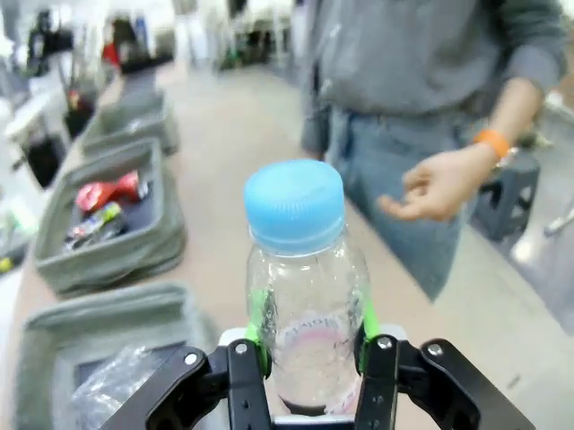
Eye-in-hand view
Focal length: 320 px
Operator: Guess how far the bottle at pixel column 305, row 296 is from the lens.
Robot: It's roughly 10.5 centimeters from the lens.
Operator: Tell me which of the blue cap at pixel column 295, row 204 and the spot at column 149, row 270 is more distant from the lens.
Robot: Looks like the spot at column 149, row 270.
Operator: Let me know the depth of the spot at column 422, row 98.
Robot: 39.3 centimeters or so.
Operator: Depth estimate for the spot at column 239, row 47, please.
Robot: 488.8 centimeters.
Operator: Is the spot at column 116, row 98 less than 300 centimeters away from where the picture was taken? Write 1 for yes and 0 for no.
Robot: 1
